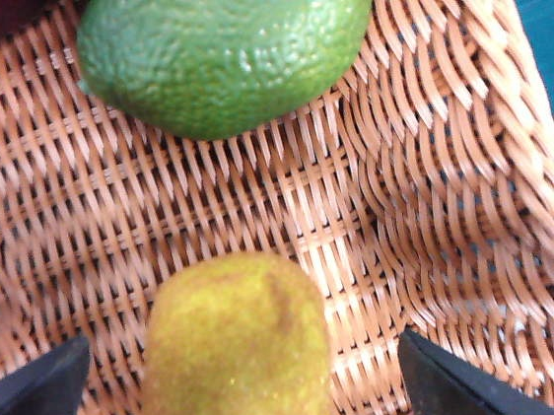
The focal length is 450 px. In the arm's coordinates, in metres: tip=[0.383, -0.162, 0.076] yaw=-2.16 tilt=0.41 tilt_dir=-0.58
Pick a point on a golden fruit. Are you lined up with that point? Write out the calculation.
Golden fruit: at (236, 364)
Spot straight below the gripper: (249, 344)
Error right in the picture ≈ -0.003 m
Error up in the picture ≈ -0.002 m
Picture right, in the arm's axes = (cos(yaw), sin(yaw)) = (cos(-2.16), sin(-2.16)) = (-0.556, -0.831)
Picture up, in the arm's axes = (-sin(yaw), cos(yaw)) = (0.831, -0.556)
Move = error right · picture right + error up · picture up = -0.003 · (-0.556, -0.831) + (-0.002) · (0.831, -0.556) = (0.000, 0.004) m
New position = tip + move = (0.383, -0.162) + (0.000, 0.004) = (0.383, -0.158) m
Length of the move = √(0.000² + 0.004²) = 0.004 m
Lined up (within 0.02 m)? 0.004 < 0.02, so yes
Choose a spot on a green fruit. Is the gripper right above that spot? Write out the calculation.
Green fruit: at (218, 59)
Spot straight below the gripper: (249, 344)
Error right in the picture ≈ -0.008 m
Error up in the picture ≈ 0.073 m
Picture right, in the arm's axes = (cos(yaw), sin(yaw)) = (cos(-2.16), sin(-2.16)) = (-0.556, -0.831)
Picture up, in the arm's axes = (-sin(yaw), cos(yaw)) = (0.831, -0.556)
Move = error right · picture right + error up · picture up = -0.008 · (-0.556, -0.831) + 0.073 · (0.831, -0.556) = (0.065, -0.034) m
New position = tip + move = (0.383, -0.162) + (0.065, -0.034) = (0.448, -0.196) m
Length of the move = √(0.065² + (-0.034)²) = 0.073 m
Lined up (within 0.02 m)? 0.073 ≥ 0.02, so no
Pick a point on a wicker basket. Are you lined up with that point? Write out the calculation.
Wicker basket: at (475, 196)
Spot straight below the gripper: (249, 344)
Error right in the picture ≈ 0.063 m
Error up in the picture ≈ 0.041 m
Picture right, in the arm's axes = (cos(yaw), sin(yaw)) = (cos(-2.16), sin(-2.16)) = (-0.556, -0.831)
Picture up, in the arm's axes = (-sin(yaw), cos(yaw)) = (0.831, -0.556)
Move = error right · picture right + error up · picture up = 0.063 · (-0.556, -0.831) + 0.041 · (0.831, -0.556) = (-0.001, -0.075) m
New position = tip + move = (0.383, -0.162) + (-0.001, -0.075) = (0.382, -0.237) m
Length of the move = √((-0.001)² + (-0.075)²) = 0.075 m
Lined up (within 0.02 m)? 0.075 ≥ 0.02, so no
